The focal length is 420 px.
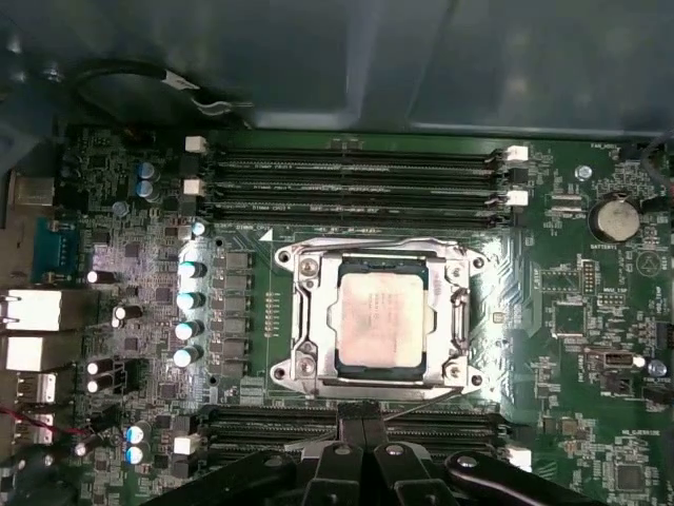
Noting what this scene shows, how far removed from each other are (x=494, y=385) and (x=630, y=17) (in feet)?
0.502

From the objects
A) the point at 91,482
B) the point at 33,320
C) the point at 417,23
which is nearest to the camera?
the point at 417,23

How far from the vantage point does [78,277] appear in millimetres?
201

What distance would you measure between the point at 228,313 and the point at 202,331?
0.051 ft

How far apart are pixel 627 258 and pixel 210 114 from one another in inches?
8.32

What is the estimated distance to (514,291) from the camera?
0.202 m

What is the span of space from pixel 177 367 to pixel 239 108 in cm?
12.5

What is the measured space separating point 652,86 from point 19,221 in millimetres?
264

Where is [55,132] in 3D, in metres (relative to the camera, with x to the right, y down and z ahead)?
(-0.112, -0.050, 0.165)

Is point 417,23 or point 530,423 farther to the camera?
point 530,423

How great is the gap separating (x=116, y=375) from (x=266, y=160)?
0.400 ft

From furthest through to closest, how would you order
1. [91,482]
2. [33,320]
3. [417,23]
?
1. [91,482]
2. [33,320]
3. [417,23]

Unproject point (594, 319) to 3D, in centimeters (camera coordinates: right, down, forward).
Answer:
(12.6, 3.0, 20.1)

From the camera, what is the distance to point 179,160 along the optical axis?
0.206 metres

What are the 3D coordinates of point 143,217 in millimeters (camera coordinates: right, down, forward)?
(-94, -19, 204)

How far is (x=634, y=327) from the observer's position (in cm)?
20.1

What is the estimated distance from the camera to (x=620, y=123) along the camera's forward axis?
0.625ft

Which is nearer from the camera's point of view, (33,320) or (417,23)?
(417,23)

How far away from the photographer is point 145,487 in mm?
196

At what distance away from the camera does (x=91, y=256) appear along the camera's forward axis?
0.202 meters

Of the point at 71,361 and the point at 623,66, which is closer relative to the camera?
the point at 623,66

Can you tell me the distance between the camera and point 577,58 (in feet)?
0.453

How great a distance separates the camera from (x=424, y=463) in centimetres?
10.5
